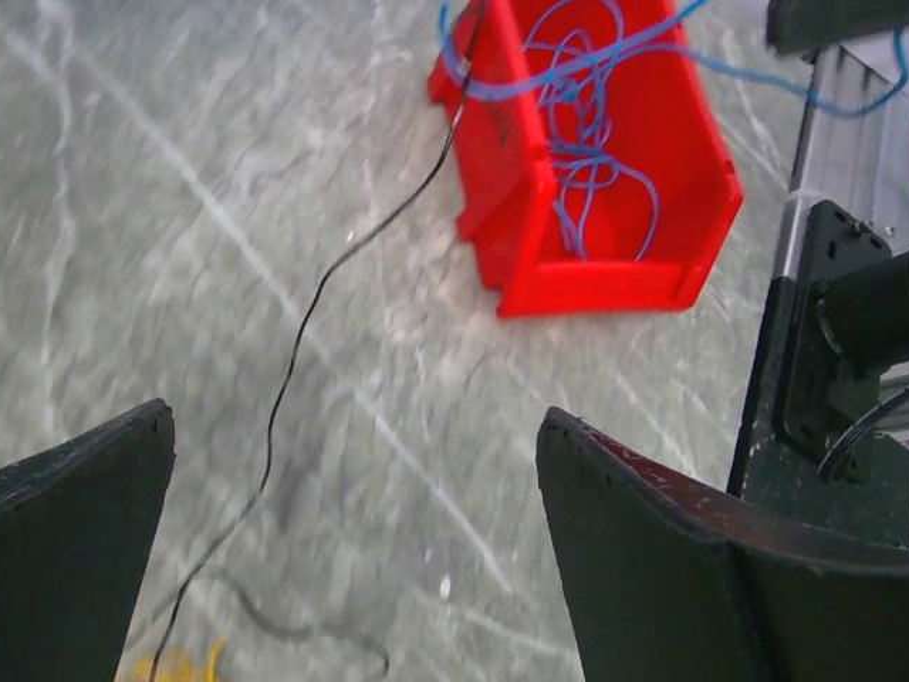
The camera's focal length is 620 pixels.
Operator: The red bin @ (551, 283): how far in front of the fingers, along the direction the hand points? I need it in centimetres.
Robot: approx. 12.5 cm
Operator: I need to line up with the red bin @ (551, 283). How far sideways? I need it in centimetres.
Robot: right by 8.5 cm
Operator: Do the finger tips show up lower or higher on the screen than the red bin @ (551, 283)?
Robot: lower
